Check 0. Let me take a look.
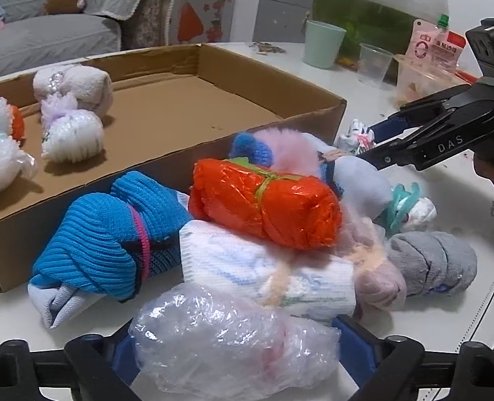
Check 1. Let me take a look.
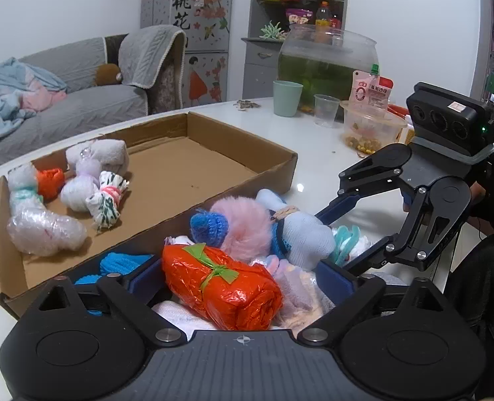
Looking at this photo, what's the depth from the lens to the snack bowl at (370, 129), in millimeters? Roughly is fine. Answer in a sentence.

The estimated depth of the snack bowl at (370, 129) from the camera is 412mm.

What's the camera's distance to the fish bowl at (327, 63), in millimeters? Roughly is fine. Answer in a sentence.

The fish bowl at (327, 63) sits 522mm from the camera.

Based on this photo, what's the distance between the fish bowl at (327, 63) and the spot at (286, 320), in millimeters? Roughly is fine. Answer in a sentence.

A string stretched from the fish bowl at (327, 63) to the spot at (286, 320) would measure 595mm.

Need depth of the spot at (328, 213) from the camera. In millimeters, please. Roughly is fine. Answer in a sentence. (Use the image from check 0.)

Seen from the camera, the spot at (328, 213) lies at a depth of 143mm.

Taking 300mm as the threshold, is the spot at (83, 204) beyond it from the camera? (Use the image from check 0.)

No

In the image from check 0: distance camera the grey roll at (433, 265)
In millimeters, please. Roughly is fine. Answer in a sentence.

The distance from the camera to the grey roll at (433, 265) is 173mm.

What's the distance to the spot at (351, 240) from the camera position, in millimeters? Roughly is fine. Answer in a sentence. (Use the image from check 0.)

The spot at (351, 240) sits 166mm from the camera.

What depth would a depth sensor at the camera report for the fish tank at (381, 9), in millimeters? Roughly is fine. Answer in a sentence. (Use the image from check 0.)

Seen from the camera, the fish tank at (381, 9) lies at a depth of 564mm.

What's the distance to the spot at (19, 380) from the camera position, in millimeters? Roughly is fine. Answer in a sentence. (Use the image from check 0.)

The spot at (19, 380) lies at roughly 63mm from the camera.

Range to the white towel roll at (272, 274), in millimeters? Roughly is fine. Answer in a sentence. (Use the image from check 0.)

The distance between the camera and the white towel roll at (272, 274) comes out to 141mm.

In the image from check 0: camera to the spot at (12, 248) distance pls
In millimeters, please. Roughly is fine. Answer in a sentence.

The spot at (12, 248) appears at a camera distance of 146mm.

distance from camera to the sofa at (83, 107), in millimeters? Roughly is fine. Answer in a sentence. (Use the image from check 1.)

The z-distance from the camera to the sofa at (83, 107) is 896mm.

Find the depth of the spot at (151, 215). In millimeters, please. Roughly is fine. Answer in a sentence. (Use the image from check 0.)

The distance from the camera to the spot at (151, 215) is 160mm.

